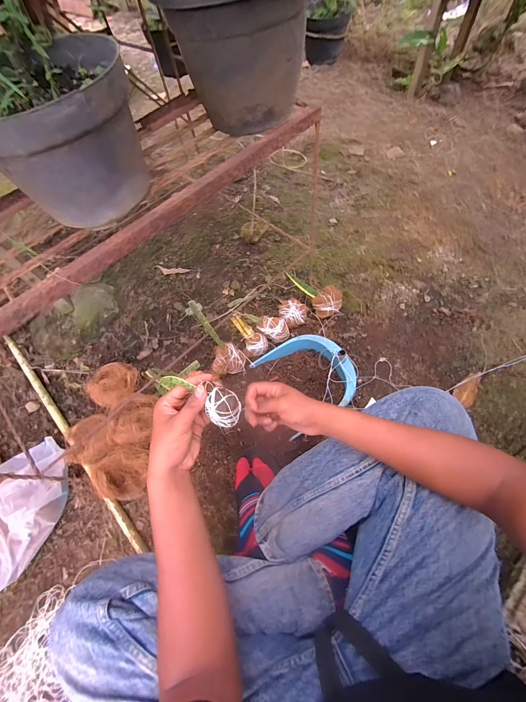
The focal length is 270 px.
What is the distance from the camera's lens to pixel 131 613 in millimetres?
375

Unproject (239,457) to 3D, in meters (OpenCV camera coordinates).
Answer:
(-0.059, 0.269, 0.693)

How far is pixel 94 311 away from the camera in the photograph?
93.8 centimetres

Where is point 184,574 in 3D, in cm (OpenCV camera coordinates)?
(-9.6, 27.5, 33.7)

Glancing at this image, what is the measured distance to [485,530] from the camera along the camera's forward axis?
0.400m

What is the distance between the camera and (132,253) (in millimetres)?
1106

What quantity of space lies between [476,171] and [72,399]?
5.959 feet

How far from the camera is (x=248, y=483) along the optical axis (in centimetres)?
61.8

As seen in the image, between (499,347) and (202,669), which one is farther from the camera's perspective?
(499,347)

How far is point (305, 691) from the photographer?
347 mm

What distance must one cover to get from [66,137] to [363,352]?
0.787 m

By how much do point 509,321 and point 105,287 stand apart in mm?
1352

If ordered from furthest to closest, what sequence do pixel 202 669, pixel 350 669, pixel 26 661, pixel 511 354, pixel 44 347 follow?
1. pixel 44 347
2. pixel 511 354
3. pixel 26 661
4. pixel 350 669
5. pixel 202 669

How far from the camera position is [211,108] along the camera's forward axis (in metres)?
0.473

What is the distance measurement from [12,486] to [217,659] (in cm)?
60.6

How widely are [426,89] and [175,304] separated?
1.865m

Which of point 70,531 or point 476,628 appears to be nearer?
point 476,628

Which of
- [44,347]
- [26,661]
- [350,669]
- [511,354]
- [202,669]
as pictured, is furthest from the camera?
[44,347]

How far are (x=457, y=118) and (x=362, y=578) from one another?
6.473 ft

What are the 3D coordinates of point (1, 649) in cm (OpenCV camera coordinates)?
(-54.3, 62.0, 56.8)

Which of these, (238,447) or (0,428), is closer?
(238,447)

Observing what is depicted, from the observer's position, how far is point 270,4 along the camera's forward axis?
0.348 m

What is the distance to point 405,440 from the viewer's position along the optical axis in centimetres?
39.4
